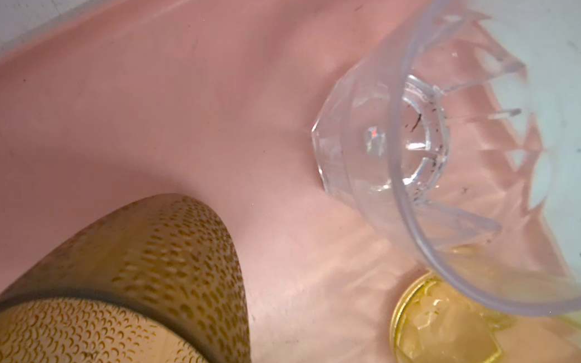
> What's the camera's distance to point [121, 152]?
0.157 metres.
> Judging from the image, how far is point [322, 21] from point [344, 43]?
0.013 metres.
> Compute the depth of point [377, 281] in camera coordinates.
0.189 metres.
